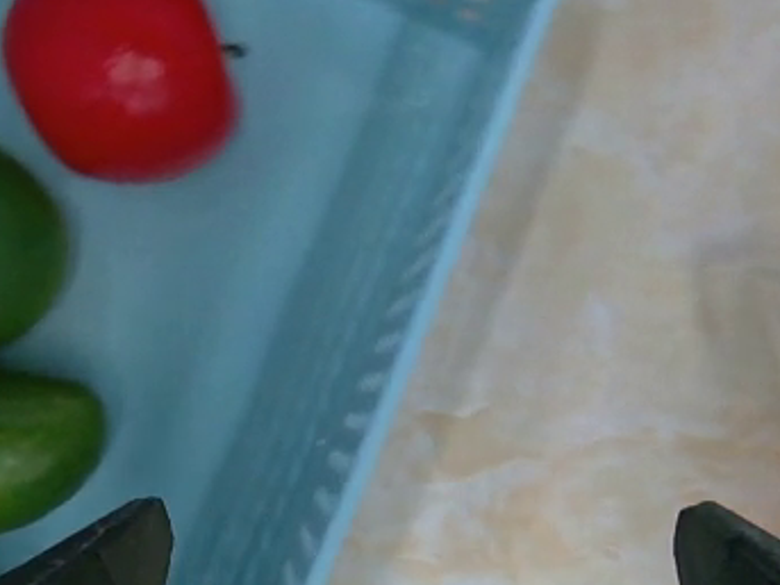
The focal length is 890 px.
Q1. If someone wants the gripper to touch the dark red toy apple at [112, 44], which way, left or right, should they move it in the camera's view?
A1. left

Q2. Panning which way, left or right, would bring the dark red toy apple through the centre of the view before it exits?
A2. left

